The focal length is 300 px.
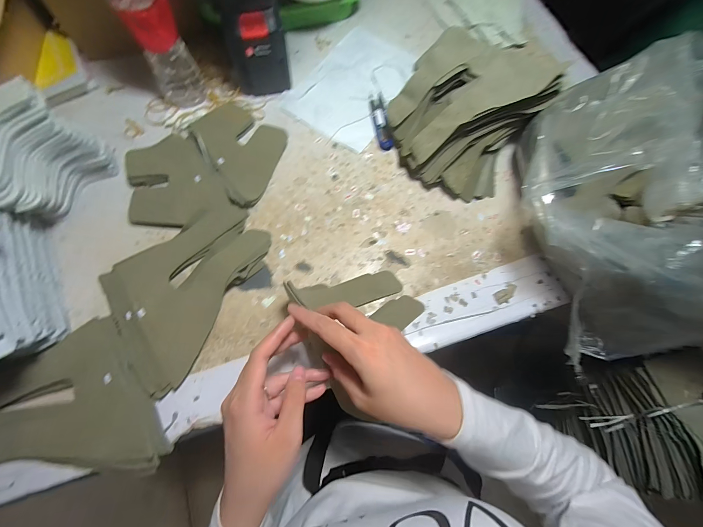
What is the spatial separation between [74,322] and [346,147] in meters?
0.386

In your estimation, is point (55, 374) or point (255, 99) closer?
point (55, 374)

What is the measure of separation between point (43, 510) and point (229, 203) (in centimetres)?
189.7

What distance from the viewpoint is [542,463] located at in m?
0.246

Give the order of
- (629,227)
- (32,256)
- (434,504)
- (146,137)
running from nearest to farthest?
(434,504), (629,227), (32,256), (146,137)

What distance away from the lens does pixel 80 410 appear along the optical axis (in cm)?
29.8

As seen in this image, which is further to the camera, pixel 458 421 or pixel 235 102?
pixel 235 102

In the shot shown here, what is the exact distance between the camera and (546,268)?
367 mm

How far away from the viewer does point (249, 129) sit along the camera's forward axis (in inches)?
16.58

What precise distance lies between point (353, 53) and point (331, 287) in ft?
1.267

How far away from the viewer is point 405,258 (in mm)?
370

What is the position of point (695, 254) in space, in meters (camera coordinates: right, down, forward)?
(0.300, -0.008, 0.262)

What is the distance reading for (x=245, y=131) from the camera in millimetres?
418

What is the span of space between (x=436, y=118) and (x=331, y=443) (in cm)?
43.0

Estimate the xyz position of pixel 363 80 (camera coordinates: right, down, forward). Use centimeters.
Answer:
(1.8, -28.3, 46.4)

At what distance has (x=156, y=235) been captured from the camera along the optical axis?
14.53 inches

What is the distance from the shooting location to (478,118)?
35.1 centimetres

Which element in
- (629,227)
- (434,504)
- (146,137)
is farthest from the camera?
(146,137)

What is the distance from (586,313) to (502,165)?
0.216 m

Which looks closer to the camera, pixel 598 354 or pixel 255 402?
pixel 255 402

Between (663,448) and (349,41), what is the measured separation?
72.2 centimetres

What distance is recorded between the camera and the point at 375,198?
399mm

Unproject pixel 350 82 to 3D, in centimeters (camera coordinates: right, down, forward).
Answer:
(-0.1, -27.8, 46.3)
